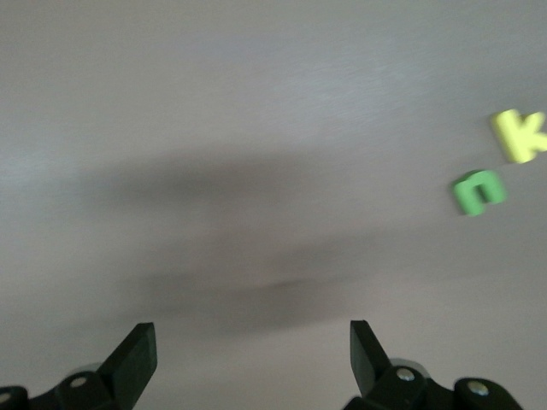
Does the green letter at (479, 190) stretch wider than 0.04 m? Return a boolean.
false
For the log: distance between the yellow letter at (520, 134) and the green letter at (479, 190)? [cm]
~4.0 cm
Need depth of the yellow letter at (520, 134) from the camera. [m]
~0.196 m
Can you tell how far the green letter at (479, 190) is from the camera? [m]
~0.203 m
